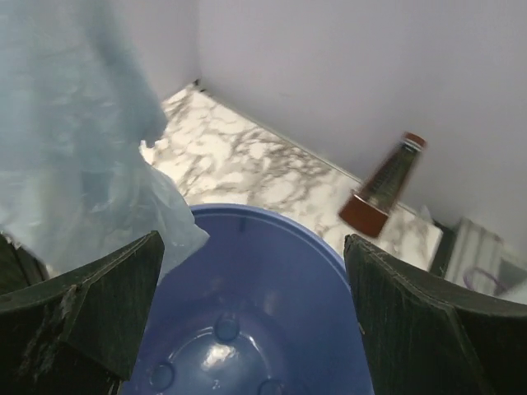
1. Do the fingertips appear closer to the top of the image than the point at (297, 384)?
Yes.
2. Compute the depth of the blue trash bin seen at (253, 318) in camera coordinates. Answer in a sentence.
Relative to the camera, the blue trash bin sits at a depth of 19.2 in.
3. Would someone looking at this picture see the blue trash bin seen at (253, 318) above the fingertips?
No.
